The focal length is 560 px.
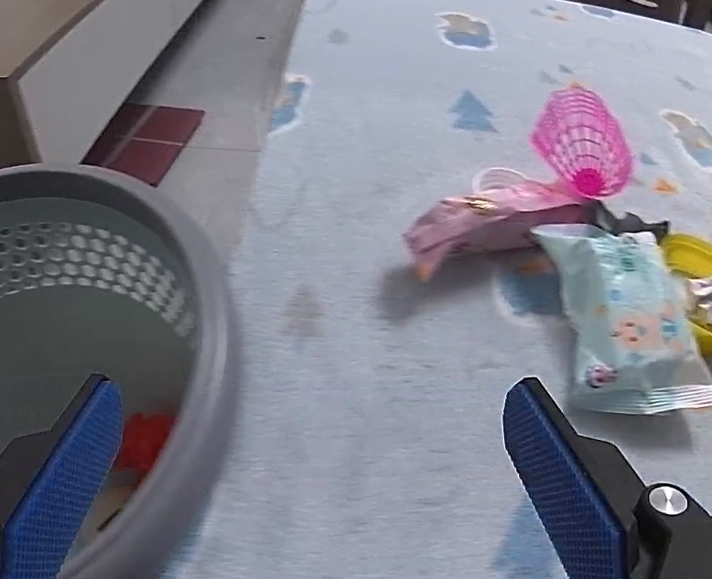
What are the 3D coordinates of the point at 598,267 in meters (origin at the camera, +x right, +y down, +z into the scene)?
(0.113, -0.008, 0.245)

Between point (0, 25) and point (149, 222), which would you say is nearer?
point (149, 222)

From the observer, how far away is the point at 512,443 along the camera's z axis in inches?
4.49

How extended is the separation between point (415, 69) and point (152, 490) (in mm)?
371

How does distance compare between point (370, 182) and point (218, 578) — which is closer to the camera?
point (218, 578)

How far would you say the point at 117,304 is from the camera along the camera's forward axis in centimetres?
34.5

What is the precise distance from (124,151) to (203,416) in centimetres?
96.7

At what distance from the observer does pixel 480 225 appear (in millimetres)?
262

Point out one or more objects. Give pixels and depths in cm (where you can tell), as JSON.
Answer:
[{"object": "pink net", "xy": [580, 152]}, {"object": "pink wrapper", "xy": [452, 234], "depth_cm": 25.8}, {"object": "pale blue packet", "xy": [631, 326], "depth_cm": 22.7}, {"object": "low wall cabinet", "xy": [95, 33], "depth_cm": 68.5}, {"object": "grey perforated basket", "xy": [205, 317], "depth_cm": 22.5}, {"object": "light blue table cover", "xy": [406, 491], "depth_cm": 20.7}]

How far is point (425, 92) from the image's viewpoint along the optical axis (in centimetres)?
40.1

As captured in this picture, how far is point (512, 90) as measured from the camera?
41.6cm

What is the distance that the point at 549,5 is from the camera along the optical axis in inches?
22.31

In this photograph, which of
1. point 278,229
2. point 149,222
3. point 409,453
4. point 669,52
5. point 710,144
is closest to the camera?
point 409,453

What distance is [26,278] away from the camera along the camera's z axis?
32.9 centimetres

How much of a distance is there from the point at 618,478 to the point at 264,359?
180 millimetres

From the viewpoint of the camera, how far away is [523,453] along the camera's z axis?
0.108 meters

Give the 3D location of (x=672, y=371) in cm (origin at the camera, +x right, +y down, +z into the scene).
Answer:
(14.1, 3.9, 22.1)

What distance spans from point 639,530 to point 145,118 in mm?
1206
